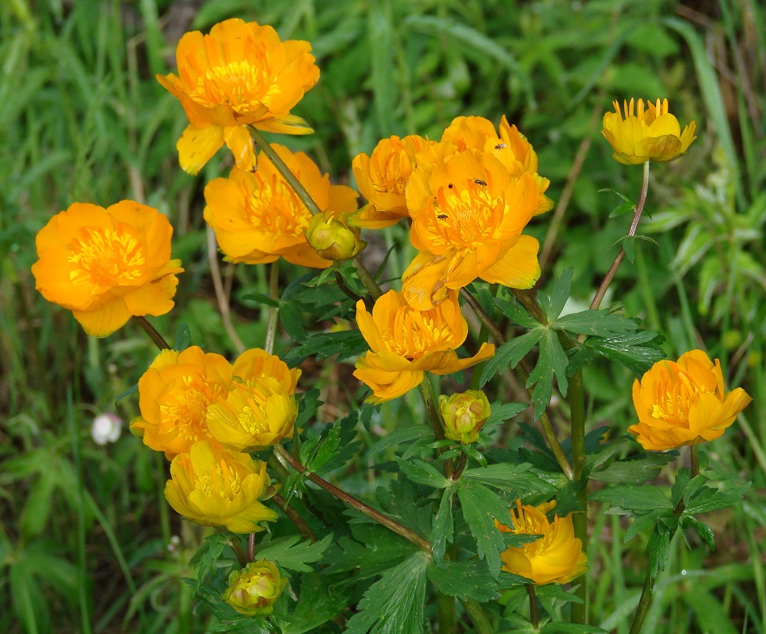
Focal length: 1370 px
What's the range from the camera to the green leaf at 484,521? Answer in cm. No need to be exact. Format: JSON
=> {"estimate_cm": 41}
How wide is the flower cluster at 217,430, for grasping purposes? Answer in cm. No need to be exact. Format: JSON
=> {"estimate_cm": 5}
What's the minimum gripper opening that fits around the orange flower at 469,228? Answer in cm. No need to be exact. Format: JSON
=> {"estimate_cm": 5}
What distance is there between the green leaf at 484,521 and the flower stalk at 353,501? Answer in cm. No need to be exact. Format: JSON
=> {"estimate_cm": 4}
